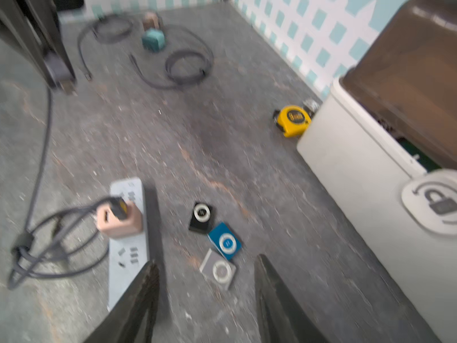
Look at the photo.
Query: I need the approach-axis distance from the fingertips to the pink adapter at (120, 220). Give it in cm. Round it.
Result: 10 centimeters
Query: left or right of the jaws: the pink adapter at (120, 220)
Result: Left
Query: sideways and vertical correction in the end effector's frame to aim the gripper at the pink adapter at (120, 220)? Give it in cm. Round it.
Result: 9 centimeters to the left; 5 centimeters down
